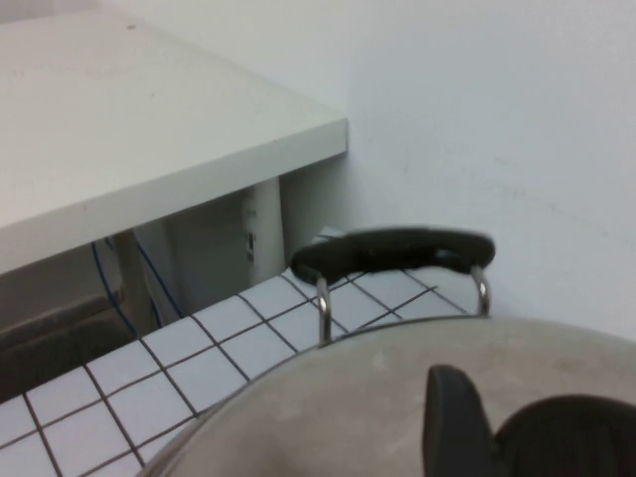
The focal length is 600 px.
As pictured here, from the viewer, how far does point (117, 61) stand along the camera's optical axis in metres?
0.674

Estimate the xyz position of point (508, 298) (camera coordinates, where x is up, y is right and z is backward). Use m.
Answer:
(-0.034, 0.140, -0.440)

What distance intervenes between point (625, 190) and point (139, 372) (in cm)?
30.7

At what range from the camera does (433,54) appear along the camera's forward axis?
0.412 m

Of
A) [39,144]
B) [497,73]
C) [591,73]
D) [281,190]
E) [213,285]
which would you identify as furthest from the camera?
[213,285]

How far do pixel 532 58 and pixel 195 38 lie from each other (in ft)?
1.443

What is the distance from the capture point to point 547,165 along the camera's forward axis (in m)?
0.375

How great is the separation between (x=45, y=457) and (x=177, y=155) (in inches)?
9.40

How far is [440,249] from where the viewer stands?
0.230 m

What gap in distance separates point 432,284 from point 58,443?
0.874 feet

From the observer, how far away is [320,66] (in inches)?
20.41

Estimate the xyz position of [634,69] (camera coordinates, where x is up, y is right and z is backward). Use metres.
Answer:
(0.093, 0.163, -0.311)

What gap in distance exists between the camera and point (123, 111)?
0.552m

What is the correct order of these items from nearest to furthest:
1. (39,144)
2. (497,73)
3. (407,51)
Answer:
(497,73) < (407,51) < (39,144)

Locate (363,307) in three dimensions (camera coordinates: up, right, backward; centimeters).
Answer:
(-4.0, 3.3, -42.7)

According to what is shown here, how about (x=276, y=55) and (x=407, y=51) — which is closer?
(x=407, y=51)

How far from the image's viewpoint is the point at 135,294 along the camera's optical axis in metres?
1.119

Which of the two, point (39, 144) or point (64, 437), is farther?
point (39, 144)

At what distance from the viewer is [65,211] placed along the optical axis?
0.414 metres

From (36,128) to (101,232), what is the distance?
0.502 feet

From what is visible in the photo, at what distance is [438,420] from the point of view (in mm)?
95

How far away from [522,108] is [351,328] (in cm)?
17.7

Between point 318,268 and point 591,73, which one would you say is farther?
point 591,73
